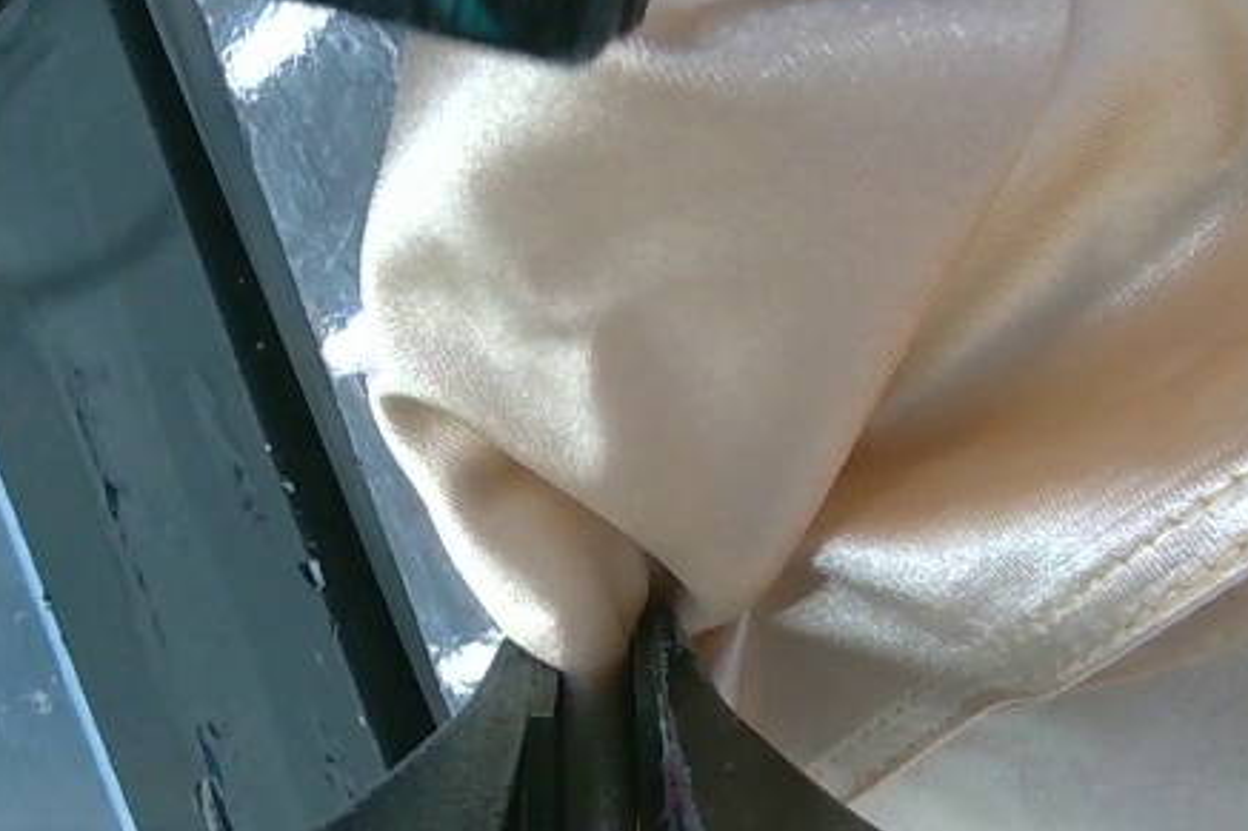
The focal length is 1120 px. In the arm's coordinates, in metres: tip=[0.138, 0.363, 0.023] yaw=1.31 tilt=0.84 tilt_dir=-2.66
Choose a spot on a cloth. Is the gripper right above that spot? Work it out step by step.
Cloth: at (1012, 301)
Where the gripper would land: (659, 615)
Offset right in the image ~ 0.050 m
Offset up in the image ~ 0.049 m
Image right, in the arm's axes = (cos(yaw), sin(yaw)) = (cos(1.31), sin(1.31)) = (0.258, 0.966)
Image up, in the arm's axes = (-sin(yaw), cos(yaw)) = (-0.966, 0.258)
Move = offset right * image right + offset up * image up = 0.050 * (0.258, 0.966) + 0.049 * (-0.966, 0.258) = (-0.034, 0.061) m
New position = tip + move = (0.138, 0.363) + (-0.034, 0.061) = (0.104, 0.424) m
Distance to move = sqrt((-0.034)**2 + 0.061**2) = 0.070 m
Lined up (within 0.02 m)? 0.070 >= 0.02, so no
